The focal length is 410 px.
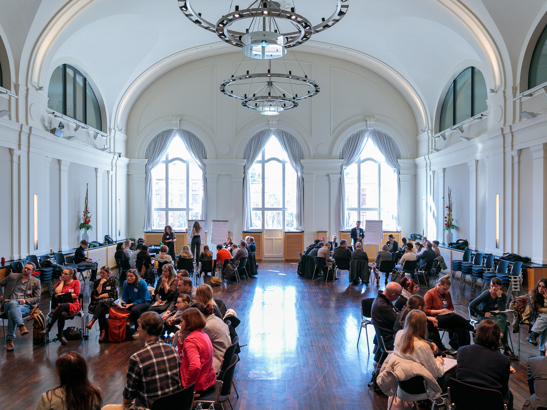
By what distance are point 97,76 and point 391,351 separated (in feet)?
40.4

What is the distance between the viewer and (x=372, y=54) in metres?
14.5

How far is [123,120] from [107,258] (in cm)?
540

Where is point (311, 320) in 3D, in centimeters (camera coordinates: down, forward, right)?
(211, 751, 70)

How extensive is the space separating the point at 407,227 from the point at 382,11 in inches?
304

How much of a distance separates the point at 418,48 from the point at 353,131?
3766mm

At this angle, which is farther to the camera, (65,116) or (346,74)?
(346,74)

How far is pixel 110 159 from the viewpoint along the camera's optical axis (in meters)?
14.1

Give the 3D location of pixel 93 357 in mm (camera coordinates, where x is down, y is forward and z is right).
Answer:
(2087, 5642, -2466)

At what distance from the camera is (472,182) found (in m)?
11.3

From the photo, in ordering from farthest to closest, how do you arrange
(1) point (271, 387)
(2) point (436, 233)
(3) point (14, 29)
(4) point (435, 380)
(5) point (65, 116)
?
1. (2) point (436, 233)
2. (5) point (65, 116)
3. (3) point (14, 29)
4. (1) point (271, 387)
5. (4) point (435, 380)

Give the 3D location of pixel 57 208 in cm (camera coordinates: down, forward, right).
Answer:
(8, 1094, -572)

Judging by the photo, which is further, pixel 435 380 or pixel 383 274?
pixel 383 274

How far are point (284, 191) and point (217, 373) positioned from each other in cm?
1203

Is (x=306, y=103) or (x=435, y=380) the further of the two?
(x=306, y=103)

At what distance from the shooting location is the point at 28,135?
30.6ft

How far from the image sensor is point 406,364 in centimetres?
351

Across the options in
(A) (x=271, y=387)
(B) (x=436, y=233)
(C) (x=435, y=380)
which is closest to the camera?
(C) (x=435, y=380)

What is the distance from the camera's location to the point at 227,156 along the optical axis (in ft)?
50.6

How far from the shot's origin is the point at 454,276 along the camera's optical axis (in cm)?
1183

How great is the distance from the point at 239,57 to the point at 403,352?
45.2ft

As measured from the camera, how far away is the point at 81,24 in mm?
10119

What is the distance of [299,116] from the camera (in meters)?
15.4
